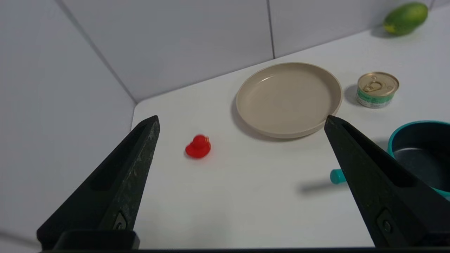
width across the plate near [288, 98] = 206 millimeters
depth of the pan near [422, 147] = 349 millimeters
